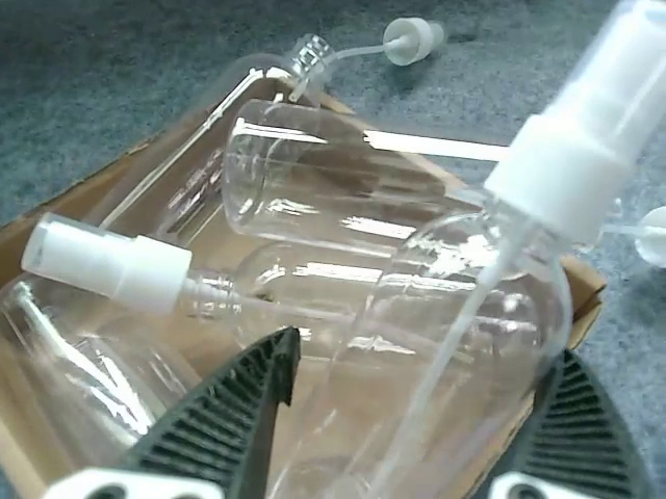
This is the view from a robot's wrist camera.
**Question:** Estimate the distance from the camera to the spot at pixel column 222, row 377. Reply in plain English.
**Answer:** That's 9.8 cm.

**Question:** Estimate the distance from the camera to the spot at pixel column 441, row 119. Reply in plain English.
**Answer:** The spot at pixel column 441, row 119 sits about 24.7 cm away.

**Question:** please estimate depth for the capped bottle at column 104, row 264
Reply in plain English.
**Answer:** About 13.5 cm from the camera.

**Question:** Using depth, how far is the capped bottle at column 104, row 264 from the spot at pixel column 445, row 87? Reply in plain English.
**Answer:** Estimated: 20.1 cm.

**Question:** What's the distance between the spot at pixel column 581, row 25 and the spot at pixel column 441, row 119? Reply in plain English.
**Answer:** Close to 13.0 cm.

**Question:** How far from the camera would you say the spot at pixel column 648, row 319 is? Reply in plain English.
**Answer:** I'd say 18.3 cm.

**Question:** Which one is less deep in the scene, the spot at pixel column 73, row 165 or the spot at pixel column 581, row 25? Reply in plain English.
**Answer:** The spot at pixel column 73, row 165 is in front.

